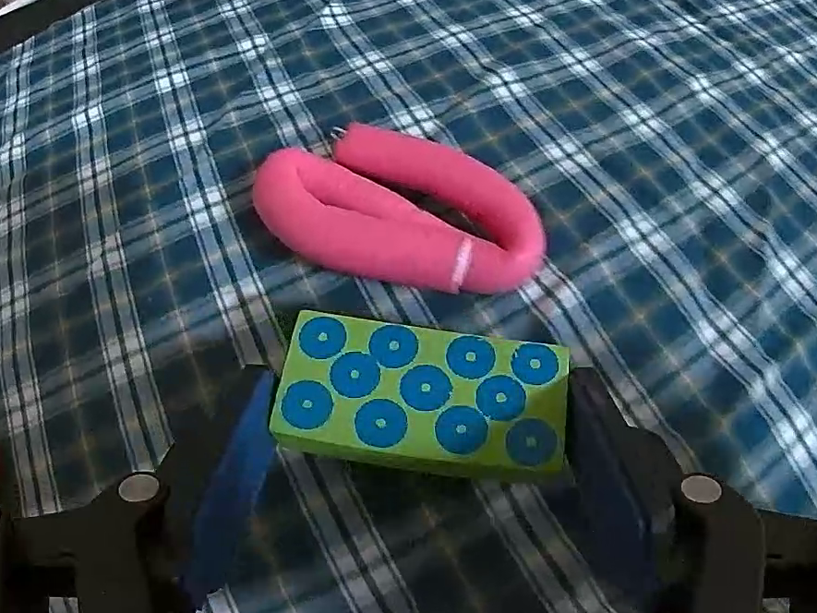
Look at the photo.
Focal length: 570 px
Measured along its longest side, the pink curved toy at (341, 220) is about 8.1 cm.
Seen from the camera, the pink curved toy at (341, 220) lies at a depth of 14.2 cm.
